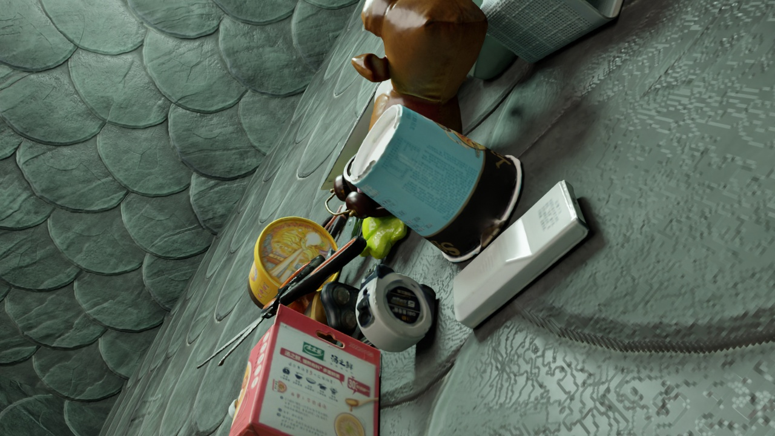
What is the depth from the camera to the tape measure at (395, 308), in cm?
47.7
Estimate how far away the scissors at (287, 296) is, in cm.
63.2
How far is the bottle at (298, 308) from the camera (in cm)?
70.6
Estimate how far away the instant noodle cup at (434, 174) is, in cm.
48.8
